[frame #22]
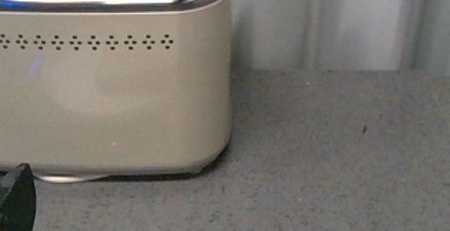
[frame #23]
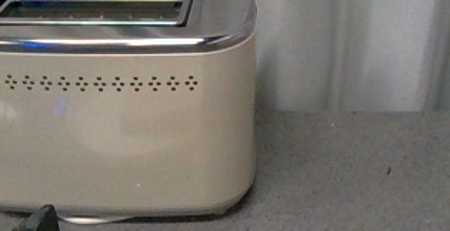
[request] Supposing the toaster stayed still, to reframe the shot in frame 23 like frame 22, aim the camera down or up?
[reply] down
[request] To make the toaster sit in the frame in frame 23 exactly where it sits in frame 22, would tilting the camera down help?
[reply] yes
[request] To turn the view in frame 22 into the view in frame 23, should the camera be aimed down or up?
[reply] up
